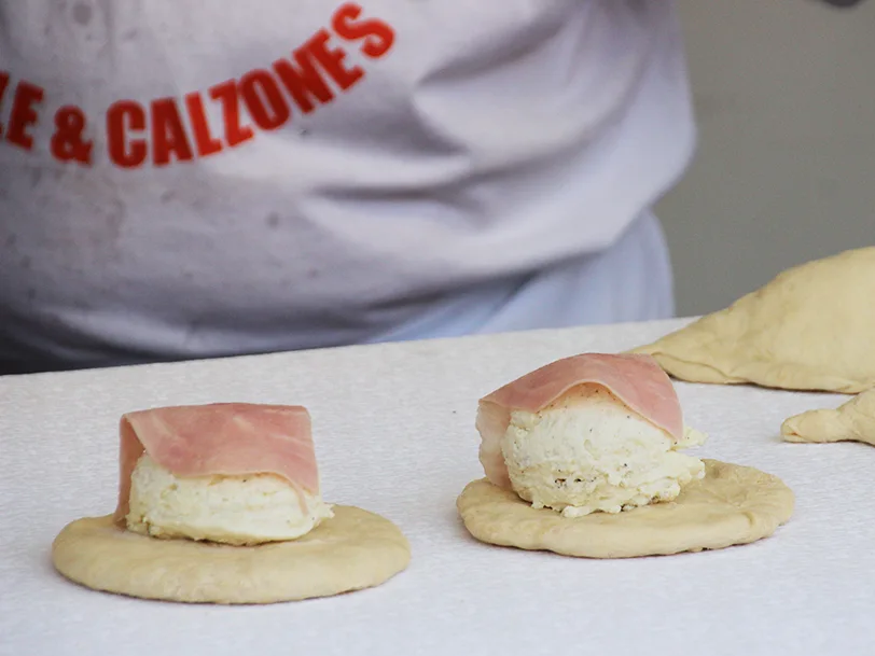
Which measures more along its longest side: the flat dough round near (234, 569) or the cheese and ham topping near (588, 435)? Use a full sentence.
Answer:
Judging true size, the larger of the flat dough round near (234, 569) and the cheese and ham topping near (588, 435) is the flat dough round.
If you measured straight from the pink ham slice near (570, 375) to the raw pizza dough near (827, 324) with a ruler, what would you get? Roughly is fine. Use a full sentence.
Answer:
From the pink ham slice near (570, 375) to the raw pizza dough near (827, 324) it is 257 millimeters.
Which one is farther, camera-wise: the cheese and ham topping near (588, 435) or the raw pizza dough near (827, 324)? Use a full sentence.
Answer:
Of the cheese and ham topping near (588, 435) and the raw pizza dough near (827, 324), the camera is farther from the raw pizza dough.
